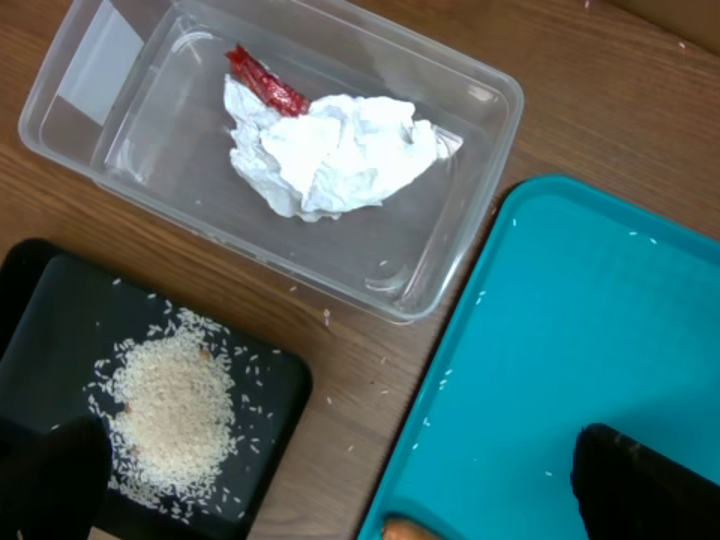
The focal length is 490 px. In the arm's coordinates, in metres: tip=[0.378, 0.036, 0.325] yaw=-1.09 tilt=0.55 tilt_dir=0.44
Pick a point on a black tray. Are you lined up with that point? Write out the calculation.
Black tray: pixel (57, 315)
Where the gripper would land: (331, 343)
Gap right in the image: about -0.238 m
Gap up in the image: about 0.021 m
Image right, in the arm's axes = (cos(yaw), sin(yaw)) = (cos(-1.09), sin(-1.09)) = (0.462, -0.887)
Image up, in the arm's axes = (-sin(yaw), cos(yaw)) = (0.887, 0.462)
Move = gap right * image right + gap up * image up = -0.238 * (0.462, -0.887) + 0.021 * (0.887, 0.462) = (-0.091, 0.221) m
Target = tip + move = (0.378, 0.036) + (-0.091, 0.221) = (0.287, 0.257) m
Length of the move = sqrt((-0.091)^2 + 0.221^2) = 0.239 m
Lined up (within 0.02 m)? 0.239 >= 0.02, so no
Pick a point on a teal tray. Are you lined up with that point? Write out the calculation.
Teal tray: pixel (627, 327)
Where the gripper would land: (331, 343)
Gap right in the image: about 0.259 m
Gap up in the image: about 0.017 m
Image right, in the arm's axes = (cos(yaw), sin(yaw)) = (cos(-1.09), sin(-1.09)) = (0.462, -0.887)
Image up, in the arm's axes = (-sin(yaw), cos(yaw)) = (0.887, 0.462)
Move = gap right * image right + gap up * image up = 0.259 * (0.462, -0.887) + 0.017 * (0.887, 0.462) = (0.135, -0.222) m
Target = tip + move = (0.378, 0.036) + (0.135, -0.222) = (0.513, -0.186) m
Length of the move = sqrt(0.135^2 + (-0.222)^2) = 0.260 m
Lined up (within 0.02 m)? 0.260 >= 0.02, so no
